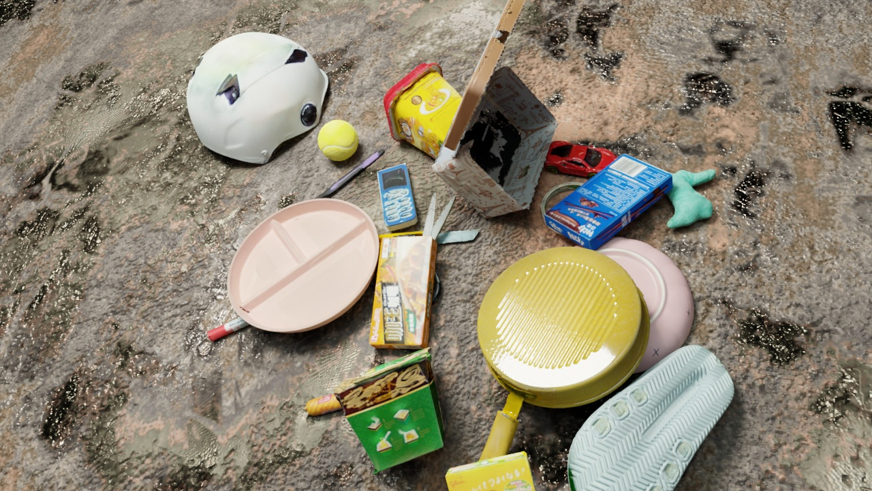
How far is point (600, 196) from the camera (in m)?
0.825
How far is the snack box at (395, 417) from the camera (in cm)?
72.0
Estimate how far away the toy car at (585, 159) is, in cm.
91.4
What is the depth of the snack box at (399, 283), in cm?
84.1
